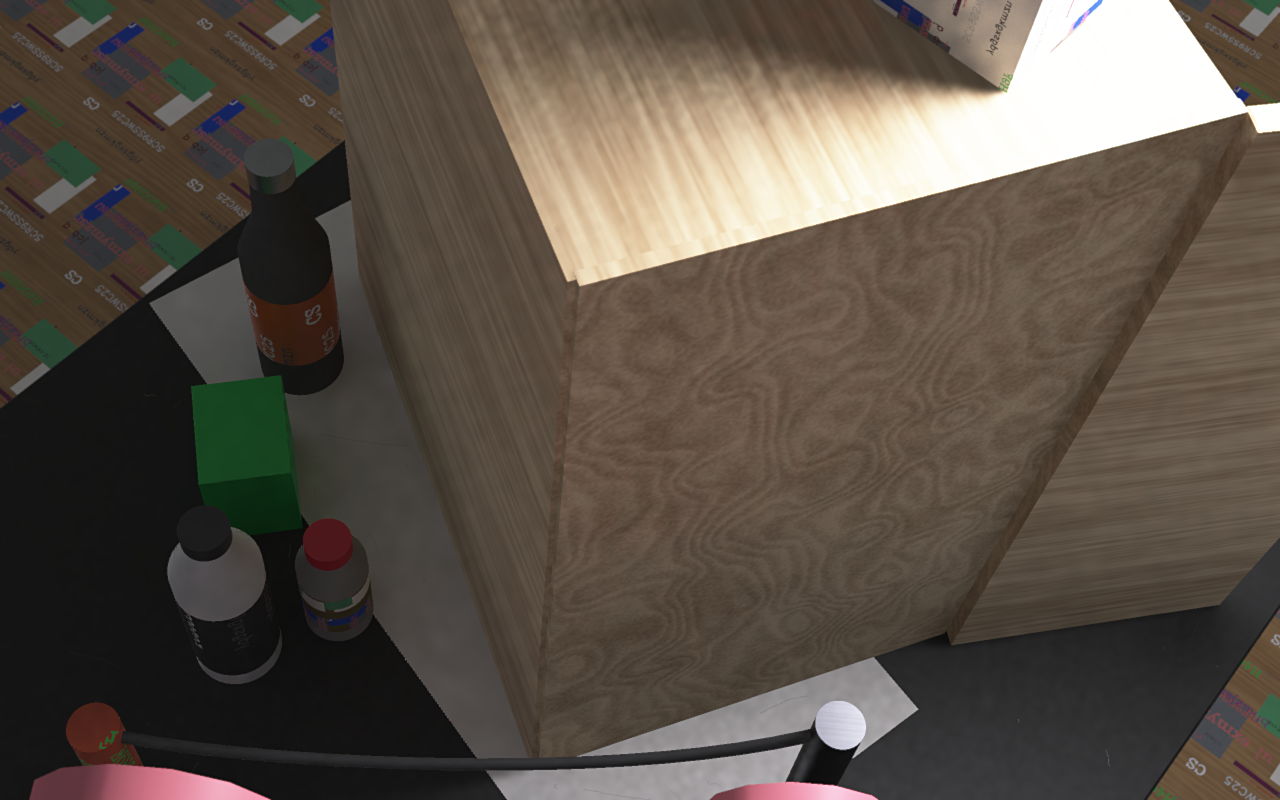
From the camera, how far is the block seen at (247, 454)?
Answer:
Approximately 1.100 m.
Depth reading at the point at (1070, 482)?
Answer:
Approximately 0.962 m.
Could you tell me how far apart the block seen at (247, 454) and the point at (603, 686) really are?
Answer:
Approximately 0.287 m.
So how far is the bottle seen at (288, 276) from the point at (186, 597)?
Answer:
Approximately 0.223 m.
